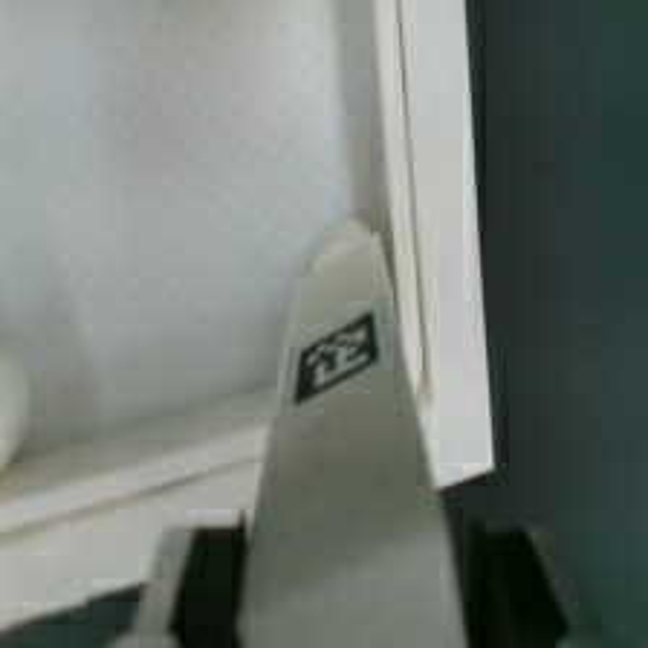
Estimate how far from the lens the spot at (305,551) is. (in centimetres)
7.5 centimetres
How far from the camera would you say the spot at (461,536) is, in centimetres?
21.5 centimetres
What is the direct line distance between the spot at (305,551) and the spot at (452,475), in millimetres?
116 millimetres
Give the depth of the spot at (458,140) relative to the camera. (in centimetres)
15.7 centimetres
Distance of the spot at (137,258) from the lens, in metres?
0.195 metres
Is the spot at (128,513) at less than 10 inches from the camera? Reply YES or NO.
YES
